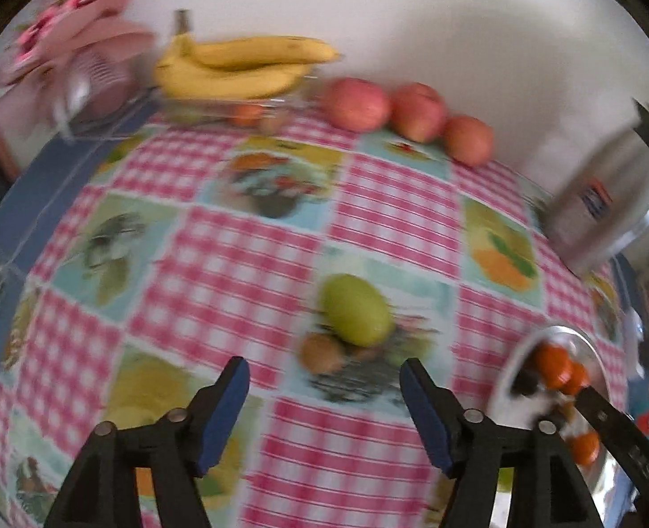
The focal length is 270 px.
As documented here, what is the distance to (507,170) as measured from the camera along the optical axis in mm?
339

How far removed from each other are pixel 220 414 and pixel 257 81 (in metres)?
0.293

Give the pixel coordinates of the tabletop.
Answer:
(246, 251)

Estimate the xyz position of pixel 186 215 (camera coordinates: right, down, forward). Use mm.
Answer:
(-120, -45, 217)

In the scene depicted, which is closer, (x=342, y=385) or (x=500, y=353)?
(x=342, y=385)

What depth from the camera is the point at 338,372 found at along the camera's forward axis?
173mm

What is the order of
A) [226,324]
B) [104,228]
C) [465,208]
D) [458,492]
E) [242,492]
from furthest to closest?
[465,208], [104,228], [226,324], [242,492], [458,492]

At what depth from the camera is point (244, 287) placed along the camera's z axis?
0.193 metres

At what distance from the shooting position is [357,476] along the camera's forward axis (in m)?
0.137

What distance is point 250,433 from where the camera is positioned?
14.4 centimetres

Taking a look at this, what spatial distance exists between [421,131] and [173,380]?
0.359m

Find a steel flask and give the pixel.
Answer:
[602, 197]

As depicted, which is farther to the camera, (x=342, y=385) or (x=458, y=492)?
(x=342, y=385)

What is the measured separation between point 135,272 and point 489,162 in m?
0.456

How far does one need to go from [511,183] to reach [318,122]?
28.6cm

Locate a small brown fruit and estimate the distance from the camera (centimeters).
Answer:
(320, 352), 16.0 centimeters

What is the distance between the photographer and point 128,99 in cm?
30.8

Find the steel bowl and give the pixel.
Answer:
[553, 331]

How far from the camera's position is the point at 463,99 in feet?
0.969

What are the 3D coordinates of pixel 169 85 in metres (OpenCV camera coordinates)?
(-0.171, -0.205, 0.223)

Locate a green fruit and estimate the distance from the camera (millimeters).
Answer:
(357, 310), 161 millimeters

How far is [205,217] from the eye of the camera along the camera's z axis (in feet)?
0.715
